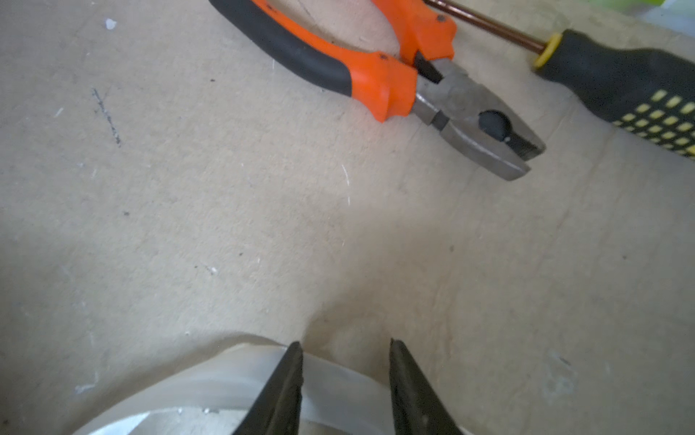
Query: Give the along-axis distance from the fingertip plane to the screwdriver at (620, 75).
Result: 5.6 cm
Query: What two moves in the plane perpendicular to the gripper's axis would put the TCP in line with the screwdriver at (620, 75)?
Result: right 11.6 cm; up 9.2 cm
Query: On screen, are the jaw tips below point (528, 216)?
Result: yes
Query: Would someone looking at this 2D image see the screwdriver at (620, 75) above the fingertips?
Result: yes
